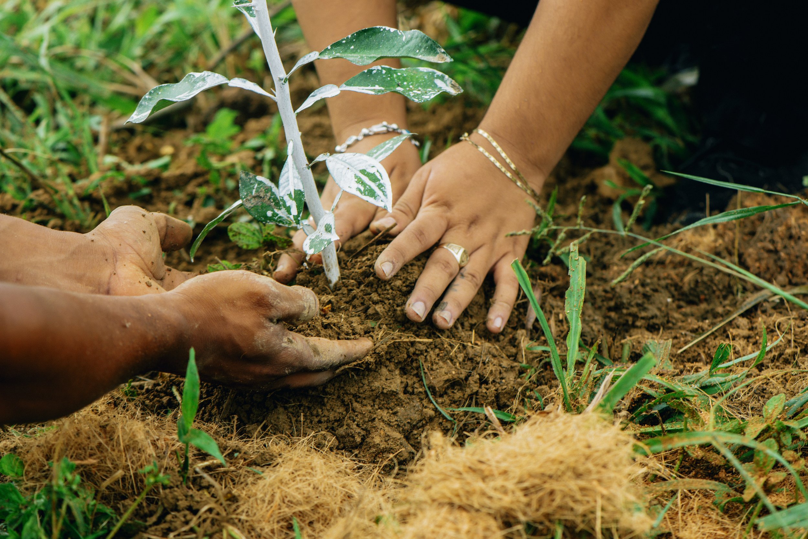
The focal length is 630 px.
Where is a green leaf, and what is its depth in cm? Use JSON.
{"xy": [545, 328], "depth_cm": 37.9}
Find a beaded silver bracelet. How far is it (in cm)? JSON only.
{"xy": [374, 132], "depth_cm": 50.0}
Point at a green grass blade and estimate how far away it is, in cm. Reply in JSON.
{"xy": [718, 220], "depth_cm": 39.3}
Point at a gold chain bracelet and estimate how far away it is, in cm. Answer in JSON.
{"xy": [498, 165], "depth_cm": 47.0}
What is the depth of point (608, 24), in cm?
43.8
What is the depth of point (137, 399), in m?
0.399
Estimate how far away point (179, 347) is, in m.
0.315
